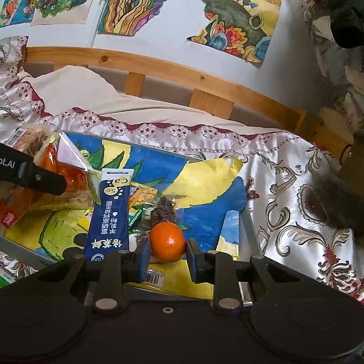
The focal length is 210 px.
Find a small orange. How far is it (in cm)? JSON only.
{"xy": [167, 242], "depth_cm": 14.0}
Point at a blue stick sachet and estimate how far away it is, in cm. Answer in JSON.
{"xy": [109, 215], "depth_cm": 20.5}
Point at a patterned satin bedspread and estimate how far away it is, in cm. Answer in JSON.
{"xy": [305, 212], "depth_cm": 26.1}
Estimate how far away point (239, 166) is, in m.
0.327
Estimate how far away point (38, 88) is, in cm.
42.1
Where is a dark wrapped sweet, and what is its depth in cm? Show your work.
Pixel: (164, 210)
Endpoints: (150, 213), (175, 211)
Size in the image = √((175 - 150)² + (213 - 211)²) = 25 px
True size ≈ 2.8 cm
Depth = focal length · true size / size in the image = 210 · 2.8 / 25 = 23.5 cm
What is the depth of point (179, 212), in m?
0.255
